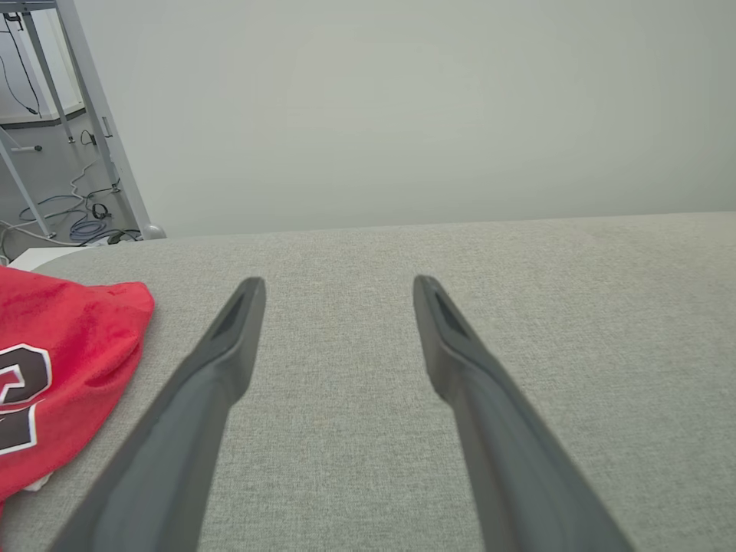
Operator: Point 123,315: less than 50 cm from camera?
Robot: Yes
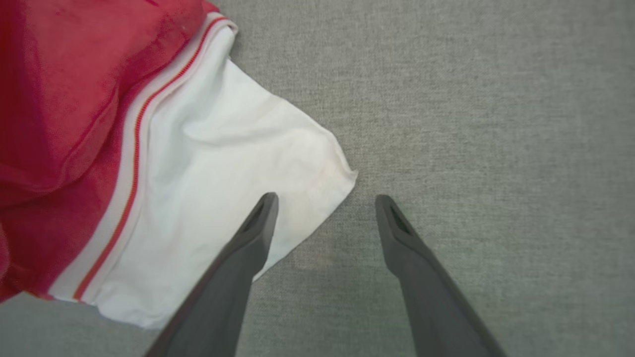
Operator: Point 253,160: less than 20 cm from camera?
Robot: Yes
